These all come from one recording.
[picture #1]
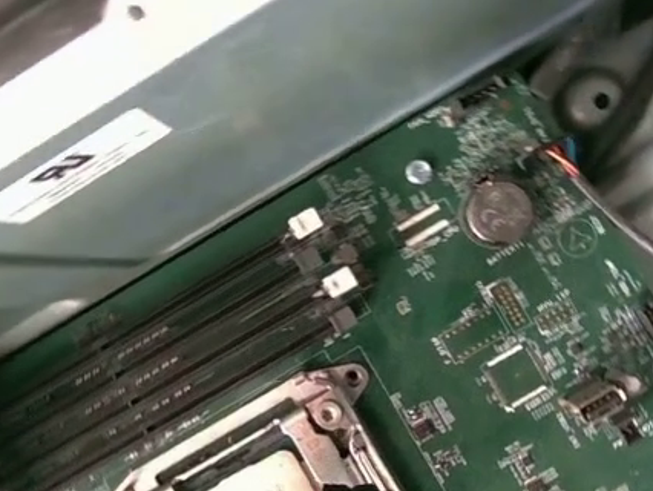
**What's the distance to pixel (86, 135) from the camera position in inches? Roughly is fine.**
3 inches

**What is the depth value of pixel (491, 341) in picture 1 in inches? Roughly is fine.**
8 inches

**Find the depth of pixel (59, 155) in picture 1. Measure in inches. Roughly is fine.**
3 inches

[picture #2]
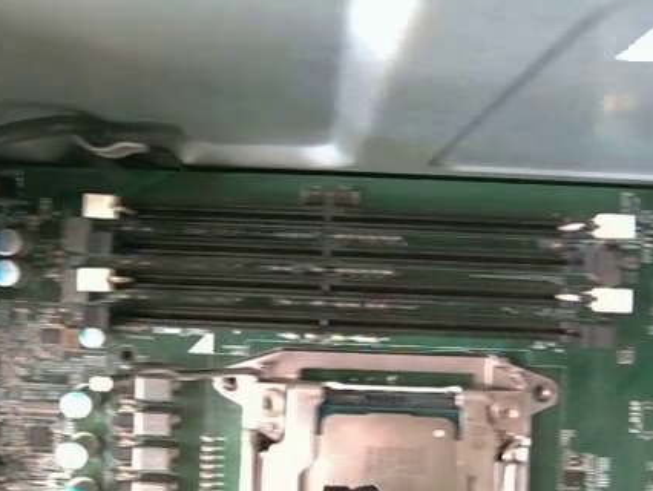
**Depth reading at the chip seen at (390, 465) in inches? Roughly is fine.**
7 inches

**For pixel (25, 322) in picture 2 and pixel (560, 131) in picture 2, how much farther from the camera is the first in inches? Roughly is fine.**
2 inches

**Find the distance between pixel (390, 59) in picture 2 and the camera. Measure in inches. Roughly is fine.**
4 inches

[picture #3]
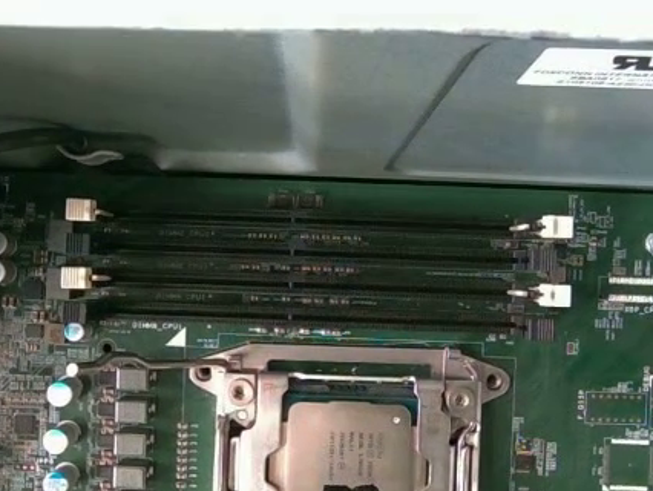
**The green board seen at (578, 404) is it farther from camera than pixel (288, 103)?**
yes

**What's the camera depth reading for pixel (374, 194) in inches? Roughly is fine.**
8 inches

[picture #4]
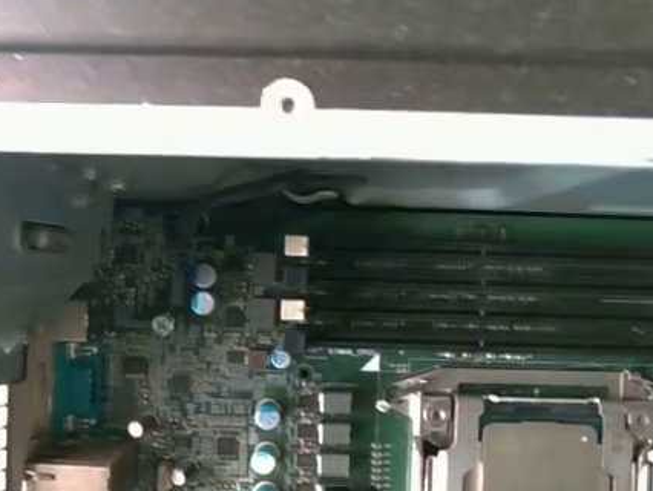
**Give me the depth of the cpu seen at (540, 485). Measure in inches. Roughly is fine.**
8 inches

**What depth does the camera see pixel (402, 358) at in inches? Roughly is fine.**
8 inches

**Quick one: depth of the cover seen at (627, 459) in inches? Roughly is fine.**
8 inches

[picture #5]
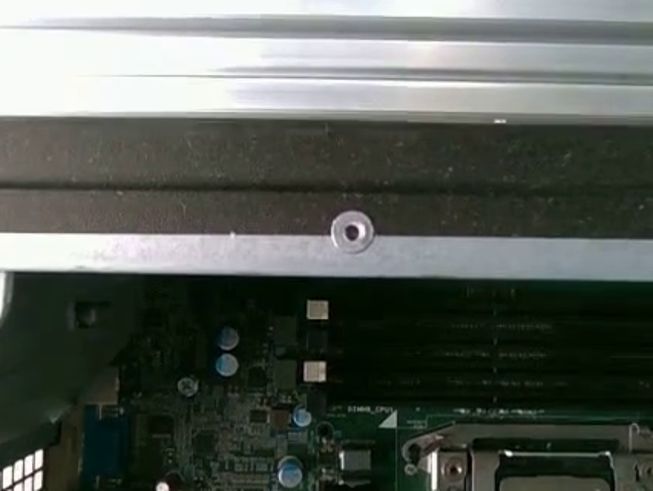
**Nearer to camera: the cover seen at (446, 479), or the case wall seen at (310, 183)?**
the case wall

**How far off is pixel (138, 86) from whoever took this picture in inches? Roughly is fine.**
10 inches

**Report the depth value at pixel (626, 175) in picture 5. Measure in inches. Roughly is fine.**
3 inches

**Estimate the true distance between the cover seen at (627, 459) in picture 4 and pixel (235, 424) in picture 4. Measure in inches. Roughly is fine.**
5 inches

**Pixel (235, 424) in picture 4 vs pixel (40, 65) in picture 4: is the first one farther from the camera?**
yes

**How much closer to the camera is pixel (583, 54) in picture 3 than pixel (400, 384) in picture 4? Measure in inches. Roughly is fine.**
5 inches

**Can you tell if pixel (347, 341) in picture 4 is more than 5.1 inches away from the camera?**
yes

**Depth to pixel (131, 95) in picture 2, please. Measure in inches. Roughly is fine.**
5 inches

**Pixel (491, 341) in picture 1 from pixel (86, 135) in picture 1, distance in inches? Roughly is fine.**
6 inches

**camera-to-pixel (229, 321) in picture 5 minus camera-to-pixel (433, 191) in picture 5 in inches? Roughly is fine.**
6 inches

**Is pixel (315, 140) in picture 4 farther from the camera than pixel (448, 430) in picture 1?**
no

